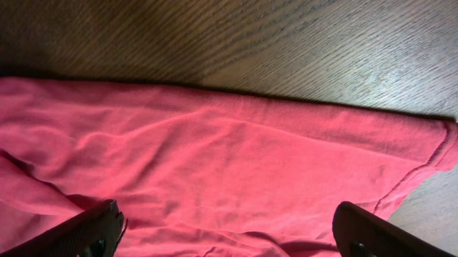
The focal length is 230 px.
how much further does the gripper need to advance to be level with the wrinkled cloth @ (227, 168)
(in inches) 3.6 inches
